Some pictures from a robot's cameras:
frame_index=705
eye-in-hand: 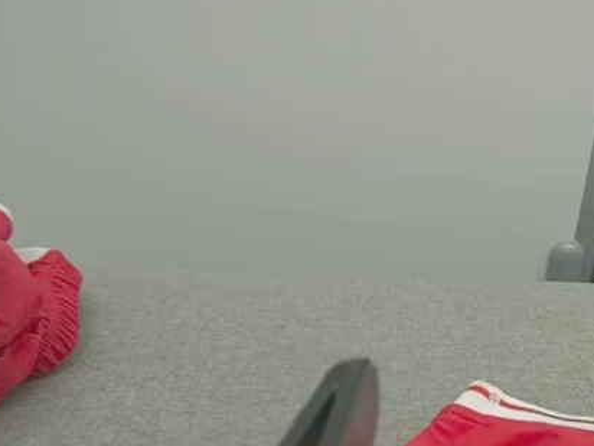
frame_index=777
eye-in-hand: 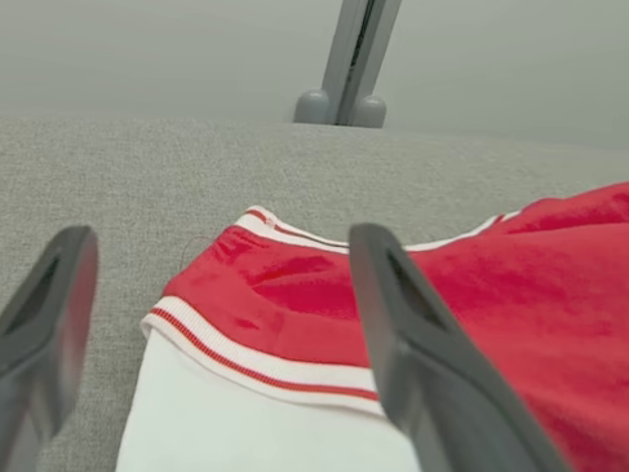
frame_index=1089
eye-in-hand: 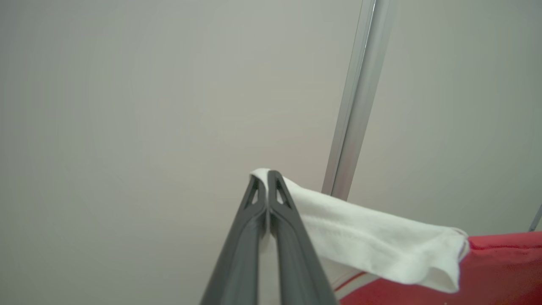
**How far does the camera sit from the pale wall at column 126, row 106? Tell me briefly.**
The depth is 12.5 inches.

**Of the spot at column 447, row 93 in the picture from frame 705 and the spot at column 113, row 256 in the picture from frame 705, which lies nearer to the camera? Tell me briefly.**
The spot at column 447, row 93 in the picture from frame 705, I think.

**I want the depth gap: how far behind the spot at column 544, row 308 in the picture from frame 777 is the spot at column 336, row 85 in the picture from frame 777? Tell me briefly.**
20.6 inches more distance.

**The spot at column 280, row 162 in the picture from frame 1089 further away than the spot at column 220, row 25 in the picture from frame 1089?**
Yep

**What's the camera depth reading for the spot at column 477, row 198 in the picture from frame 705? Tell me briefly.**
Maybe 28.6 inches.

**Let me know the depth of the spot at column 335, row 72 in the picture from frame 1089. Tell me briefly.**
About 15.8 inches.

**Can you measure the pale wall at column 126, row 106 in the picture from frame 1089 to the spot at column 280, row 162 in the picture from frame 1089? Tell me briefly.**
About 11.1 inches apart.

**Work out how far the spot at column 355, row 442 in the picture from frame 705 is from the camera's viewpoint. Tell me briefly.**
Around 3.6 inches.

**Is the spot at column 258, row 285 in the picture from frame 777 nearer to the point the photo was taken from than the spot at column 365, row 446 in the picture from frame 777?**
Nope

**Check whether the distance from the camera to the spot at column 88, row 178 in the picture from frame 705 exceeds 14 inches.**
Yep

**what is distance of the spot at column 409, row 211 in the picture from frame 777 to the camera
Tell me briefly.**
About 13.7 inches from the camera.

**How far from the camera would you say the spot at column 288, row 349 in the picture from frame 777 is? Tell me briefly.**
Around 8.6 inches.

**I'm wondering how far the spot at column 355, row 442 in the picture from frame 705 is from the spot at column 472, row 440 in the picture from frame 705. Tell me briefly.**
I'd say 6.8 inches.

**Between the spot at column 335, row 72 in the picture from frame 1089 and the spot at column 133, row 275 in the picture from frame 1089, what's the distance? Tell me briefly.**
22.0 inches

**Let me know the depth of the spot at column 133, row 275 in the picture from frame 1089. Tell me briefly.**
It's 15.7 inches away.

